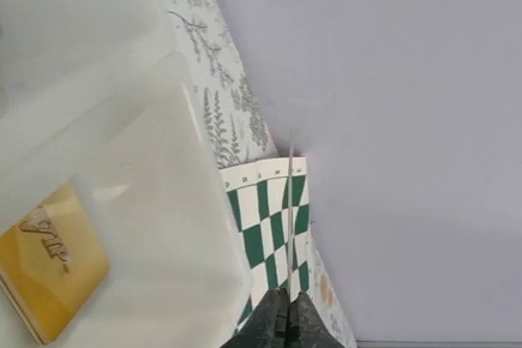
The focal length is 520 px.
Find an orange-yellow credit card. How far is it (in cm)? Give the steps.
Location: (48, 263)
Endpoints: (8, 297), (97, 236)
Apparent size = √((97 − 8)² + (297 − 236)²) = 108 px
Actual size ≈ 4.8 cm
Depth = focal length × actual size ÷ apparent size = 520 × 4.8 ÷ 108 = 23.1 cm
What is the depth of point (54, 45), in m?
0.193
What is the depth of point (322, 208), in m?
0.636
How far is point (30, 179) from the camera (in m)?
0.128
